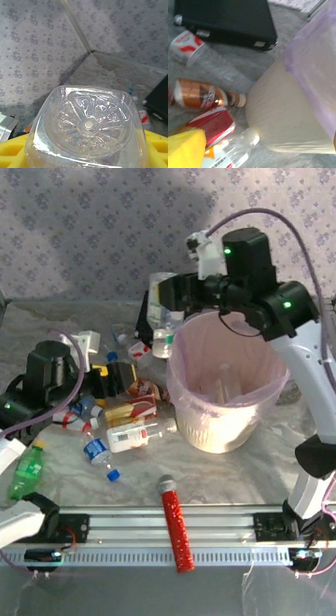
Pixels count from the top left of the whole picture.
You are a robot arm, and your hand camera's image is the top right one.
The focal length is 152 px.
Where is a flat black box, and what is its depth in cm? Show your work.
Position in the image: (224, 14)
Opposite edges: (174, 5), (273, 23)
Span in the image = √((273 - 174)² + (23 - 5)²) = 101 px
Physical span ≈ 29.0 cm
Depth = focal length · physical span / span in the image = 152 · 29.0 / 101 = 43.6 cm
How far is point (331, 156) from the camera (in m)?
0.495
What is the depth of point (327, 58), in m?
0.173
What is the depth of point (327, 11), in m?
0.193
